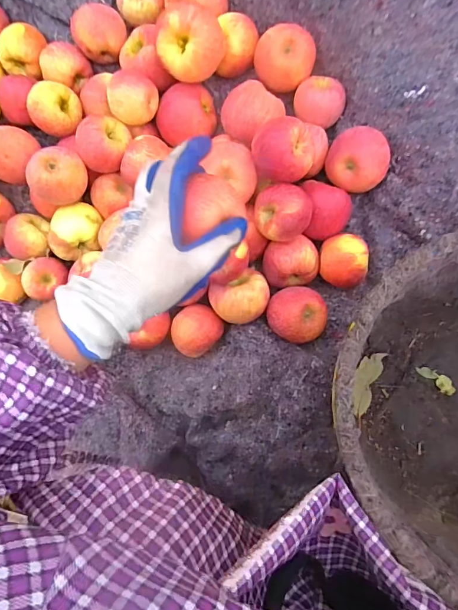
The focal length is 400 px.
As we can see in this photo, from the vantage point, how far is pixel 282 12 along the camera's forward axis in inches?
20.93

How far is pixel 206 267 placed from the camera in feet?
0.948

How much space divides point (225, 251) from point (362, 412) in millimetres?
322

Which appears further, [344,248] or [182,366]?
[182,366]

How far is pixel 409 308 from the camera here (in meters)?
0.511

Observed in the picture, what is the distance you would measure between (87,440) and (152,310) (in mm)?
338

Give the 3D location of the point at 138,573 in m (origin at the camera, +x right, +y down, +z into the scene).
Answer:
(-0.044, 0.130, 0.194)

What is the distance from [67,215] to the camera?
1.785 ft

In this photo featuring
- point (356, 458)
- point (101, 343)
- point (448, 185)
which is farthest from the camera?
point (448, 185)

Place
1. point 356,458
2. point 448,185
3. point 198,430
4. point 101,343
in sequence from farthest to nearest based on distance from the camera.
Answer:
point 198,430, point 448,185, point 356,458, point 101,343

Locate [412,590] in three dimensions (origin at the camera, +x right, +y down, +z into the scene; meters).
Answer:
(0.141, 0.220, 0.309)

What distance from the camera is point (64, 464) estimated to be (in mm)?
338

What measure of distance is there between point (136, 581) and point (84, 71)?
24.83 inches

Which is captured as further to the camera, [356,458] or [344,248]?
[344,248]

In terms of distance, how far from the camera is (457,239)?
37.7 centimetres

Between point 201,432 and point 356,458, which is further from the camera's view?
point 201,432

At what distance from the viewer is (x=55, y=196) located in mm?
520

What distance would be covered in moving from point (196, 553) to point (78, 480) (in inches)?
3.81

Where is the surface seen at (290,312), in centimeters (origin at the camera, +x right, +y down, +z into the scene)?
(7.9, 0.9, 51.2)

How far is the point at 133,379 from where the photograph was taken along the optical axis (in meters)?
0.556

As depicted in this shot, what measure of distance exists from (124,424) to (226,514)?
23.8cm

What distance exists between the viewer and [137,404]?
543 mm

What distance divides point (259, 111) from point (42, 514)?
1.597ft
